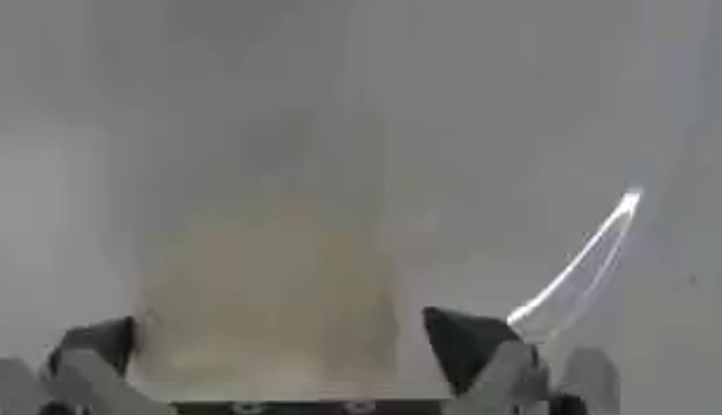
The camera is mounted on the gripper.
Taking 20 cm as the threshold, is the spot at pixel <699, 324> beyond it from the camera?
yes

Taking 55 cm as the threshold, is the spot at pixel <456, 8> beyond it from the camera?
no

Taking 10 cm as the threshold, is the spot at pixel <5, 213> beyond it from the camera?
yes

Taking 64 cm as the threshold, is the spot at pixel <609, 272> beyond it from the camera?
no

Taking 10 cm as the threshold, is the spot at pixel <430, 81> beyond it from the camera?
yes

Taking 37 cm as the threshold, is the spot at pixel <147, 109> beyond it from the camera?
no

